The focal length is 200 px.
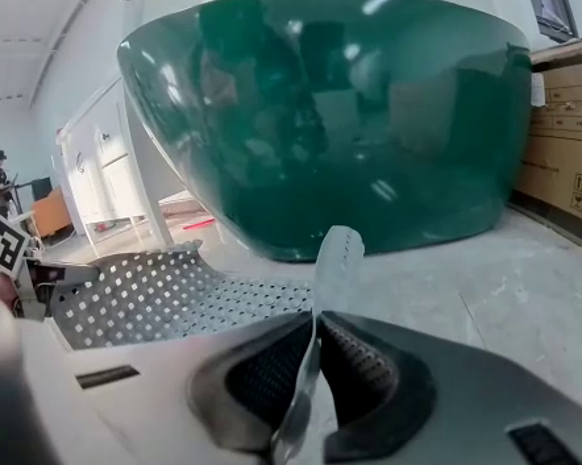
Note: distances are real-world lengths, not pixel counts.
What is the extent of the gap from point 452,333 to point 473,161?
1.134 feet

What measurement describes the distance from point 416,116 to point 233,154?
36.5cm

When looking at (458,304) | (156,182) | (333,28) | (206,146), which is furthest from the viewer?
(156,182)

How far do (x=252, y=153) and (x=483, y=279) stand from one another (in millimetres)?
529

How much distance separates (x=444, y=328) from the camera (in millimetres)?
242

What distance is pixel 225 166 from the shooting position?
41.7cm

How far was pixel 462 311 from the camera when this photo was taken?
0.25 metres

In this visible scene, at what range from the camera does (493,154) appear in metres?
0.29

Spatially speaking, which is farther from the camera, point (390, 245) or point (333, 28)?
point (390, 245)

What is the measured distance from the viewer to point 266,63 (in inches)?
10.86

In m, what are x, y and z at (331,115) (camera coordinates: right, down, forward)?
(0.066, -0.204, 0.308)

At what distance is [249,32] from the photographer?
9.60 inches

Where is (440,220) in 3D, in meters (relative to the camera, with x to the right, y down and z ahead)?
(0.340, -0.022, 0.383)

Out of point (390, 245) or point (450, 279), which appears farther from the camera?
point (390, 245)

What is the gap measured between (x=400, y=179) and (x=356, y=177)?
0.09 meters

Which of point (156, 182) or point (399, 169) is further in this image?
point (156, 182)

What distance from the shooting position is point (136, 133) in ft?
2.18

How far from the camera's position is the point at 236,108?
0.33 meters

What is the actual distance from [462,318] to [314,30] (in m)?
0.53

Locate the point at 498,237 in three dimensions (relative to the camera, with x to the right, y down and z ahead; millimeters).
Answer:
(545, 28, 370)

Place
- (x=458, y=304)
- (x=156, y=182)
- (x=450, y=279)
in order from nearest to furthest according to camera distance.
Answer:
1. (x=458, y=304)
2. (x=450, y=279)
3. (x=156, y=182)

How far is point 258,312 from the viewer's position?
0.37 metres

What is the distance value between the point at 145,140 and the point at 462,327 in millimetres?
1137
